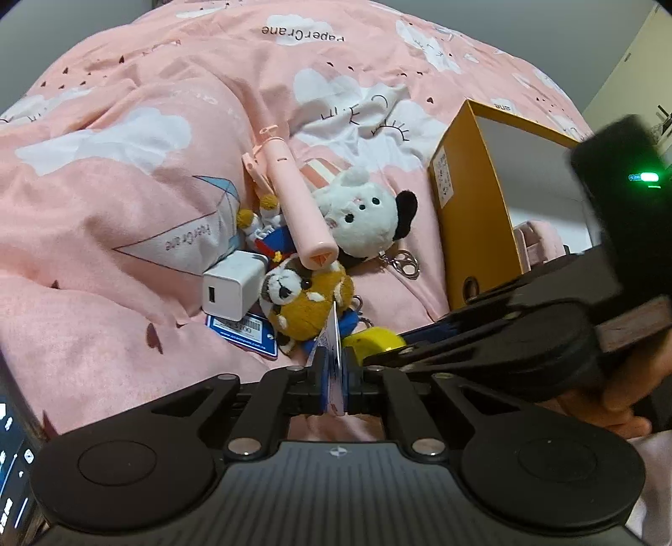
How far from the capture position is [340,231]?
0.259 metres

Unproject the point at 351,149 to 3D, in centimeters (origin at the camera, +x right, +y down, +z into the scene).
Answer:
(1.5, -15.1, 34.1)

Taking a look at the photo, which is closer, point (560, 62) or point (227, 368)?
point (227, 368)

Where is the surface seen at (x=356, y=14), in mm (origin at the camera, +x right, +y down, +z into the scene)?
(45, -638, 551)

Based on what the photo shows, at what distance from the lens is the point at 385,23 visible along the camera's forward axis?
0.579 meters

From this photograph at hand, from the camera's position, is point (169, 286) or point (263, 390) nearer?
point (263, 390)

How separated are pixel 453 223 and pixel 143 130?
293 mm

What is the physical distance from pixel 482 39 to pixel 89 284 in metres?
2.355

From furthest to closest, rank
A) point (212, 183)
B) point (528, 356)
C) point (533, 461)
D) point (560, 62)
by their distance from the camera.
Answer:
point (560, 62) → point (212, 183) → point (528, 356) → point (533, 461)

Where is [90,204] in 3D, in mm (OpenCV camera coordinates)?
(-121, -37, 115)

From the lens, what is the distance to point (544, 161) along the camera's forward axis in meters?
0.331

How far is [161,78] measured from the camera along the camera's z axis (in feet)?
0.801

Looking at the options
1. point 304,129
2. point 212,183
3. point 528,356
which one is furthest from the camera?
point 304,129

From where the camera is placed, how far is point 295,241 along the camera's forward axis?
22.4 centimetres

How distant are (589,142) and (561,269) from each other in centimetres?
8.3

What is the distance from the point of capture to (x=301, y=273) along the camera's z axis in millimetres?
226

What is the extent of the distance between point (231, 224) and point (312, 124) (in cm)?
19.8

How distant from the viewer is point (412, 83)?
396mm

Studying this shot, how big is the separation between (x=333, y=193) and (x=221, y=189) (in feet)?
0.324

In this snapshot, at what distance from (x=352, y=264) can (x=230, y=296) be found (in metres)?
0.111

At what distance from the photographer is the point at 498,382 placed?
3.75 inches

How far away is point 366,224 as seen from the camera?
0.256 m

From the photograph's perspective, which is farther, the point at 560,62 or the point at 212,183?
the point at 560,62
